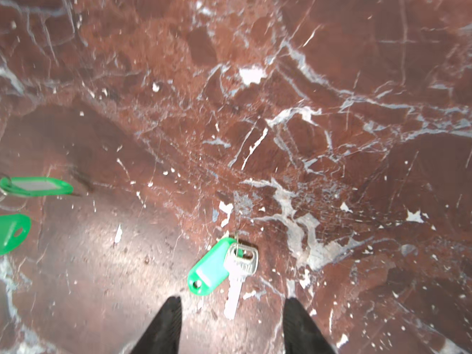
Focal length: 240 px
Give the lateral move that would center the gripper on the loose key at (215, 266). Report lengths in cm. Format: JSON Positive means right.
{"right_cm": -0.8}
